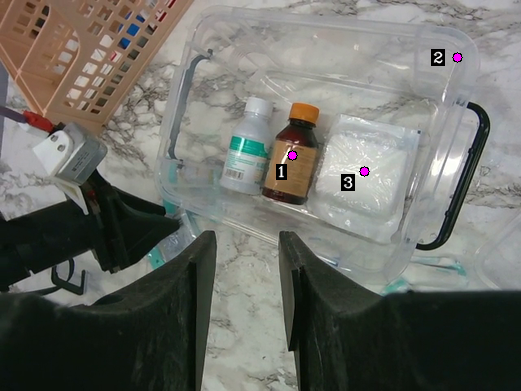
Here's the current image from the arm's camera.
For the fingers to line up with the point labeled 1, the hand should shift 0.039 m right.
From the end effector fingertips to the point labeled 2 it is 0.163 m.
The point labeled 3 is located 0.195 m from the end effector's fingertips.
